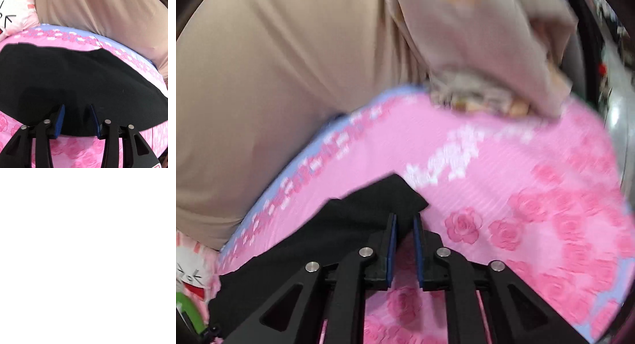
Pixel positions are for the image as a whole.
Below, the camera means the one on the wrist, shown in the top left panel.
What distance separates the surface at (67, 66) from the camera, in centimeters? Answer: Its depth is about 17.4 cm.
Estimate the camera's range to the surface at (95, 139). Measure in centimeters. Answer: About 12.3 cm.
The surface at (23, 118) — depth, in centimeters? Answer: It's about 9.7 cm away.
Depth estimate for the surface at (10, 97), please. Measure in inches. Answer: Around 4.0 in.
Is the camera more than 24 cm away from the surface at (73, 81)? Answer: no
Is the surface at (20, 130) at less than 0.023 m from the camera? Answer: no
